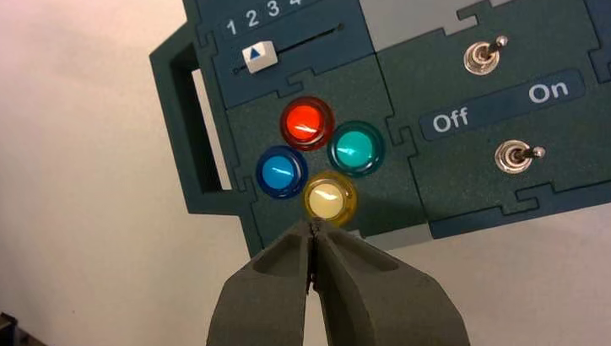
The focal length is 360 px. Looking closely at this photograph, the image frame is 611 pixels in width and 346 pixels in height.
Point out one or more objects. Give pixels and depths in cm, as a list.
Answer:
- orange-red button (306,121): 20.7 cm
- white slider cap (259,56): 20.6 cm
- teal button (355,147): 20.0 cm
- dark blue-grey box (440,181): 19.4 cm
- yellow button (329,198): 20.6 cm
- blue button (280,171): 21.2 cm

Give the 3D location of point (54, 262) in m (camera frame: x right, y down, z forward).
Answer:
(-0.279, 0.100, 0.386)

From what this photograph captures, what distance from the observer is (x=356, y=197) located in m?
0.206

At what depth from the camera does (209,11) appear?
23.0 cm

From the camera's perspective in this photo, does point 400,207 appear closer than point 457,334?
No

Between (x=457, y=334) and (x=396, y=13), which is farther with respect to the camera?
(x=396, y=13)

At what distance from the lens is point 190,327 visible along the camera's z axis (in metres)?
0.337

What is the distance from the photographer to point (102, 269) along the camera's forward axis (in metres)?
0.366

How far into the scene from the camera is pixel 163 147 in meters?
0.343

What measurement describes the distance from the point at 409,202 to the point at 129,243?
28.8 cm

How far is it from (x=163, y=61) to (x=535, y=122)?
226 millimetres

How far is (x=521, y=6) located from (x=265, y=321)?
19.6 cm

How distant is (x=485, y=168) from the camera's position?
7.40 inches

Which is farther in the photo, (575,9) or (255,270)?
(575,9)

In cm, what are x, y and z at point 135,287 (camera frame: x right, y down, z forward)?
(-17.1, 11.5, 35.5)

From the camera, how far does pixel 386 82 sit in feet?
0.658

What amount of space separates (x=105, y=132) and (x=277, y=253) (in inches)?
13.23

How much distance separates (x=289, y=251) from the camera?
0.339 feet
